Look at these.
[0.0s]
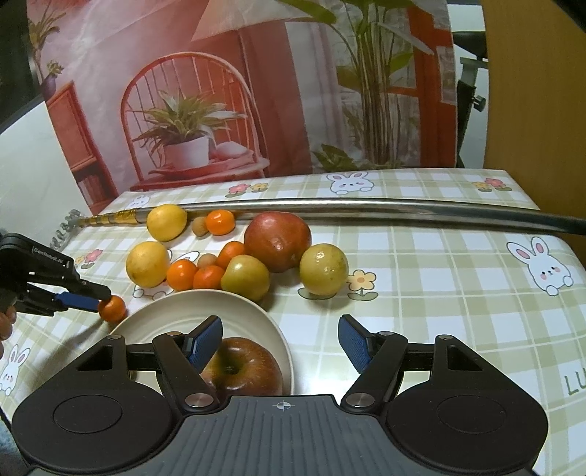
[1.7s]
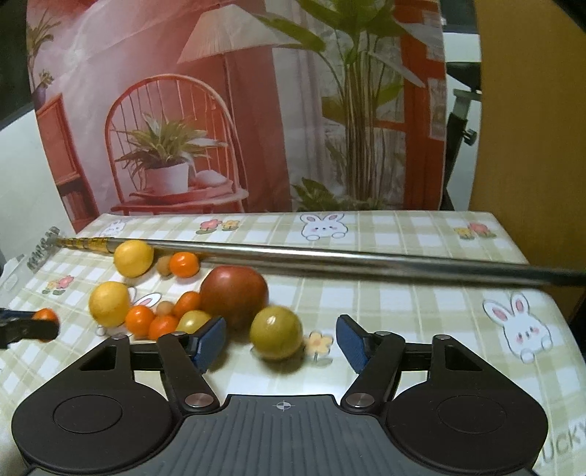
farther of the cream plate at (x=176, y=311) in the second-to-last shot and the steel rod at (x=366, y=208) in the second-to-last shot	steel rod
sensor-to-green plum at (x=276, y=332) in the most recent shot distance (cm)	23
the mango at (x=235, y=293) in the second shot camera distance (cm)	26
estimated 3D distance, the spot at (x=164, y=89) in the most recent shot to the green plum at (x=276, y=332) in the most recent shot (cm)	63
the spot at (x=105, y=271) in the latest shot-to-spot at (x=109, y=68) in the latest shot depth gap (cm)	10
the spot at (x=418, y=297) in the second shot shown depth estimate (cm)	28
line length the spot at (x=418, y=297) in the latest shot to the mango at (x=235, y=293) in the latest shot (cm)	20
